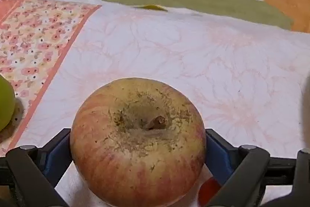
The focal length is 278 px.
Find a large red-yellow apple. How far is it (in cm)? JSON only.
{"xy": [137, 158], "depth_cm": 10.2}
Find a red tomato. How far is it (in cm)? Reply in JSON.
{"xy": [208, 190], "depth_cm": 13.4}
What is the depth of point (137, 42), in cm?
25.4
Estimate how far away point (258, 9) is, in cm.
53.0
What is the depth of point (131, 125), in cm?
11.2
